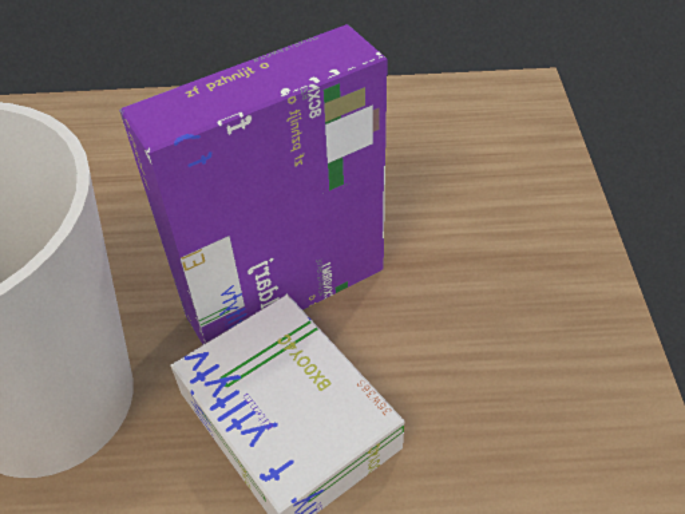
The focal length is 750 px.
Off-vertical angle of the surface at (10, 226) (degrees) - 7°
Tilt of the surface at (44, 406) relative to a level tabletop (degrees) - 83°
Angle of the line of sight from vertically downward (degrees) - 41°
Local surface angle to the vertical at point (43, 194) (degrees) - 7°
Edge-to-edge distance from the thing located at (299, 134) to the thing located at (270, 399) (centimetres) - 0.3 centimeters
